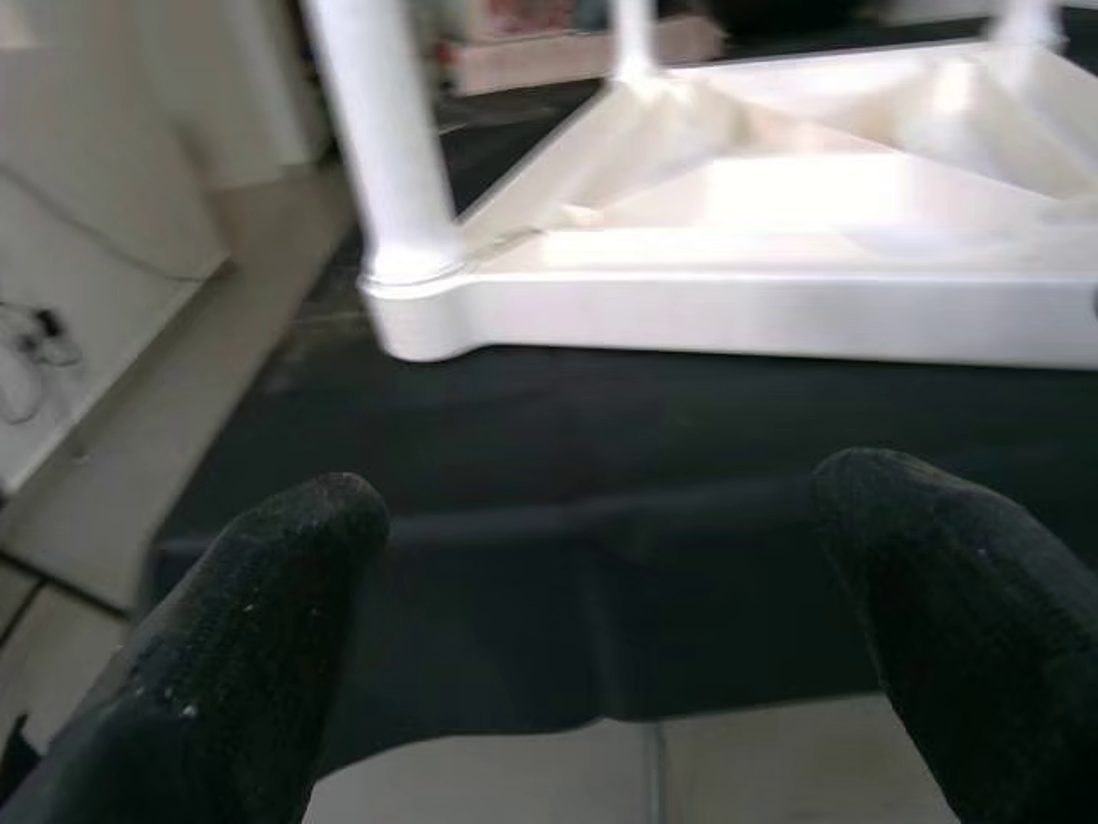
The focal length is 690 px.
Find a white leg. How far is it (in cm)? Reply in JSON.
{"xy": [364, 35], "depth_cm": 24.7}
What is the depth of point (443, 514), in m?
0.230
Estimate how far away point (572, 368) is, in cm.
29.6
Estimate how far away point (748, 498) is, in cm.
22.4
